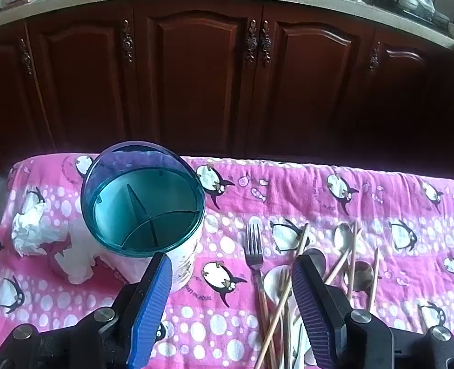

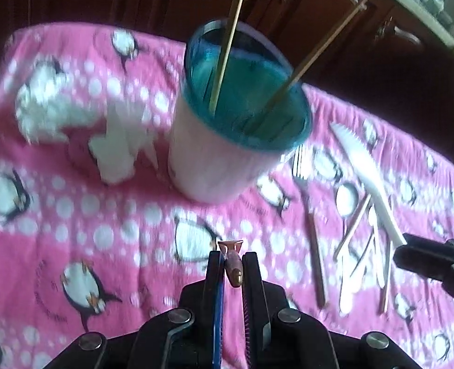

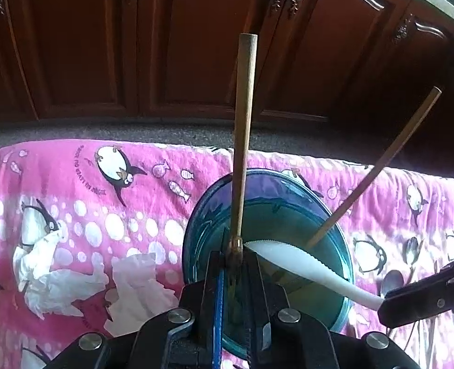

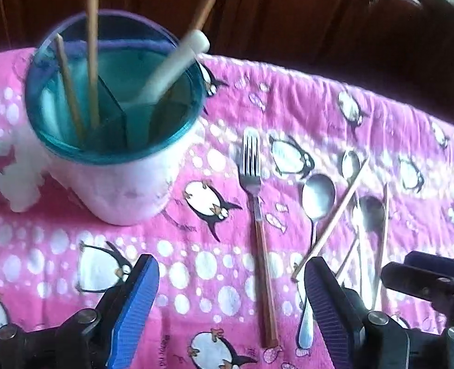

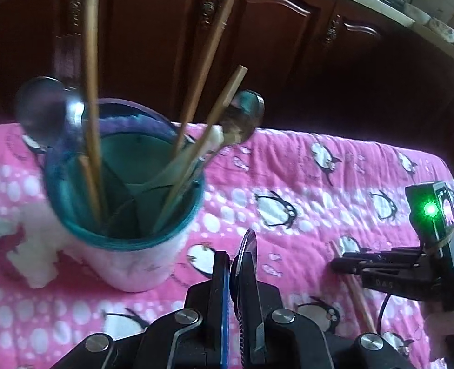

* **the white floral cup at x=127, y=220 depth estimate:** 22.2 centimetres
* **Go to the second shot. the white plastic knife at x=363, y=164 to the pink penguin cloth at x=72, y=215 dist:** 23.8 centimetres
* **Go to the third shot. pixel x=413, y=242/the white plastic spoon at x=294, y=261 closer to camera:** The white plastic spoon at x=294, y=261
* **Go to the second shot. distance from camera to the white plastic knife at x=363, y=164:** 18.2 centimetres
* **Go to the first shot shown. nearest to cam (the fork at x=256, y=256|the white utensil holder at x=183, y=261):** The white utensil holder
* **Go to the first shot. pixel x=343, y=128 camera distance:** 107.0 centimetres
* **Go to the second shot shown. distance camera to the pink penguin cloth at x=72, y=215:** 22.6 centimetres
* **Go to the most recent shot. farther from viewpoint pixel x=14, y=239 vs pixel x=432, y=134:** Pixel x=432, y=134
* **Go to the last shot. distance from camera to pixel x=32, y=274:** 21.3 centimetres
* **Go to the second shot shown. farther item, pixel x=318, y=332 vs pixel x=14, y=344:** Pixel x=14, y=344
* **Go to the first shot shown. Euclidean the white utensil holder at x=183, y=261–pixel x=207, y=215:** 12.6 centimetres
